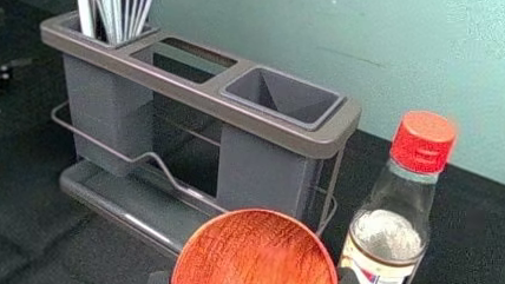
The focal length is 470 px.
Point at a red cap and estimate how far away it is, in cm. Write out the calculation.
Position in the image: (424, 139)
Edges: (413, 170), (434, 113)
Size in the image = sqrt((434 - 413)^2 + (170 - 113)^2) = 61 px
Real size ≈ 3.4 cm
Distance = focal length * real size / size in the image = 470 * 3.4 / 61 = 26.2 cm
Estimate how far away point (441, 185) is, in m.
0.477
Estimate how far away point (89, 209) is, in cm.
41.4
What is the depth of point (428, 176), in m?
0.256
